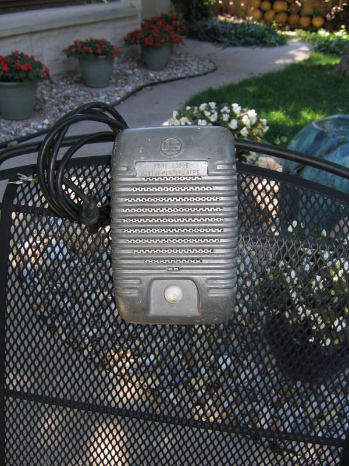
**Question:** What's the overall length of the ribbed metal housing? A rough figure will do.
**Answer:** It comes to about 21 centimetres.

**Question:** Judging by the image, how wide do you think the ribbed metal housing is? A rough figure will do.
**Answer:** Approximately 14 centimetres.

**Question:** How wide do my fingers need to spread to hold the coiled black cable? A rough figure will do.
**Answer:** The coiled black cable: about 9 centimetres.

